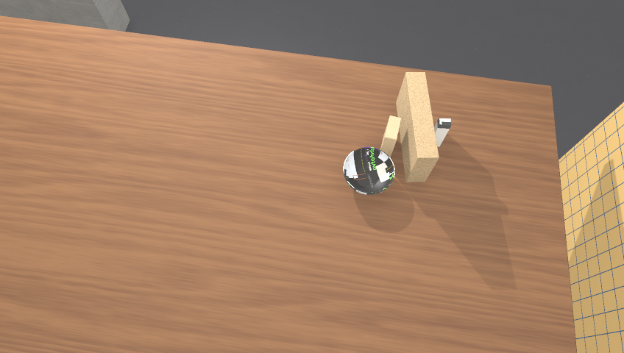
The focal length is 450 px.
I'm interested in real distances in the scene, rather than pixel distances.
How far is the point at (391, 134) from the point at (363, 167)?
0.089 metres.
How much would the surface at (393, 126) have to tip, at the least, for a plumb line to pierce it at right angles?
0 degrees.
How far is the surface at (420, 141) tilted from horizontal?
0 degrees.
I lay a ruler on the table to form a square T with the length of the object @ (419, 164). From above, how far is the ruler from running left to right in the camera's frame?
3 degrees.
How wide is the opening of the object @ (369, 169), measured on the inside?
0.093 metres.
